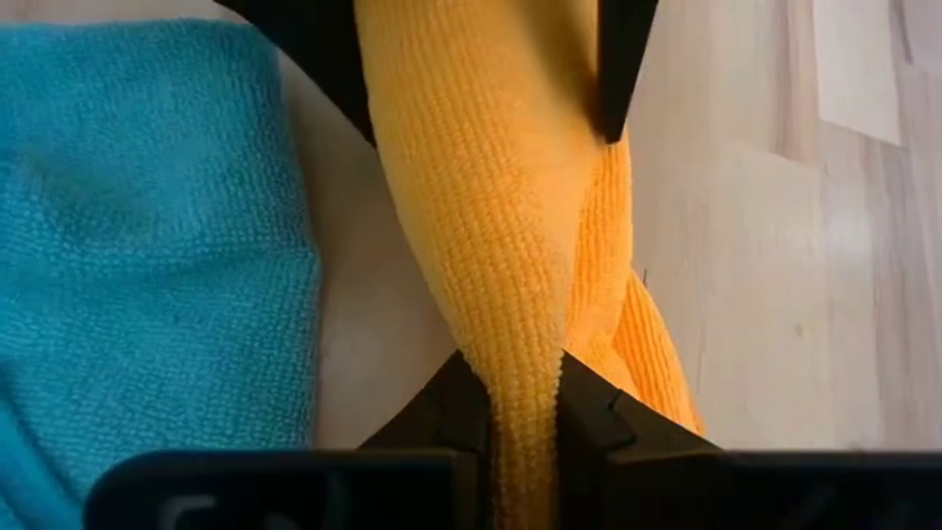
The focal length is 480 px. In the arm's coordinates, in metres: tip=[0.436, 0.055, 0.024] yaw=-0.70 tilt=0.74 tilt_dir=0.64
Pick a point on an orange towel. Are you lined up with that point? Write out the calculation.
Orange towel: at (508, 178)
Where the gripper would land if lowered vertically: (514, 349)
Gap right in the image ≈ -0.010 m
Gap up in the image ≈ 0.026 m
Image right, in the arm's axes = (cos(yaw), sin(yaw)) = (cos(-0.70), sin(-0.70)) = (0.765, -0.644)
Image up, in the arm's axes = (-sin(yaw), cos(yaw)) = (0.644, 0.765)
Move = gap right × image right + gap up × image up = -0.010 × (0.765, -0.644) + 0.026 × (0.644, 0.765) = (0.009, 0.026) m
New position = tip + move = (0.436, 0.055) + (0.009, 0.026) = (0.445, 0.081) m
Distance to move = √(0.009² + 0.026²) = 0.028 m
Lined up (within 0.02 m)? 0.028 ≥ 0.02, so no
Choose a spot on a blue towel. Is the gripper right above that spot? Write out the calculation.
Blue towel: at (162, 270)
Where the gripper would land if lowered vertically: (514, 349)
Gap right in the image ≈ -0.084 m
Gap up in the image ≈ 0.019 m
Image right, in the arm's axes = (cos(yaw), sin(yaw)) = (cos(-0.70), sin(-0.70)) = (0.765, -0.644)
Image up, in the arm's axes = (-sin(yaw), cos(yaw)) = (0.644, 0.765)
Move = gap right × image right + gap up × image up = -0.084 × (0.765, -0.644) + 0.019 × (0.644, 0.765) = (-0.052, 0.069) m
New position = tip + move = (0.436, 0.055) + (-0.052, 0.069) = (0.384, 0.124) m
Distance to move = √((-0.052)² + 0.069²) = 0.086 m
Lined up (within 0.02 m)? 0.086 ≥ 0.02, so no
